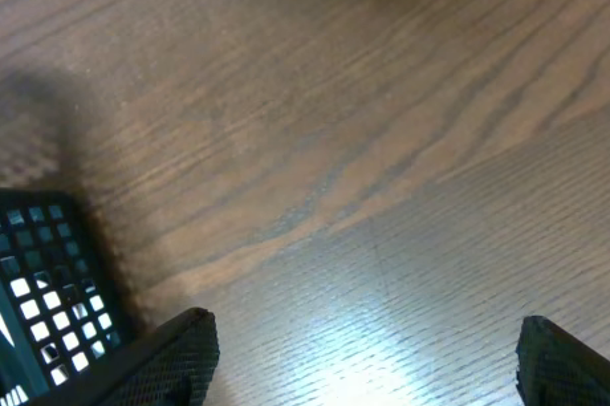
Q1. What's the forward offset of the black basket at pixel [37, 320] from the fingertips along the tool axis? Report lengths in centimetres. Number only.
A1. 9.3

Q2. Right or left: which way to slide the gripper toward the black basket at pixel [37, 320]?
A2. left

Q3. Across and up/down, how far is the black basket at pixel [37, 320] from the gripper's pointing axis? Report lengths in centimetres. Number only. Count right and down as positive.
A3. (-16.4, 7.7)

